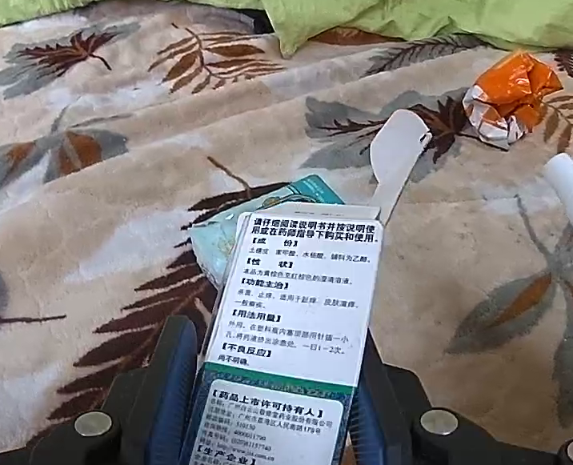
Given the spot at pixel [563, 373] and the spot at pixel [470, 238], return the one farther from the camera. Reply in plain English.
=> Out of the spot at pixel [563, 373] and the spot at pixel [470, 238], the one further from the camera is the spot at pixel [470, 238].
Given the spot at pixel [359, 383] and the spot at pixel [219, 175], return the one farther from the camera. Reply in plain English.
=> Out of the spot at pixel [359, 383] and the spot at pixel [219, 175], the one further from the camera is the spot at pixel [219, 175].
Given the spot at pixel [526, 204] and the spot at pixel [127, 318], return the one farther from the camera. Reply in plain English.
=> Out of the spot at pixel [526, 204] and the spot at pixel [127, 318], the one further from the camera is the spot at pixel [526, 204].
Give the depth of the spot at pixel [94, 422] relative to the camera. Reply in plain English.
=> The camera is separated from the spot at pixel [94, 422] by 7.7 cm.
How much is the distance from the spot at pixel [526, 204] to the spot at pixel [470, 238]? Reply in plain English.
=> The 3D distance between the spot at pixel [526, 204] and the spot at pixel [470, 238] comes to 5.7 cm.
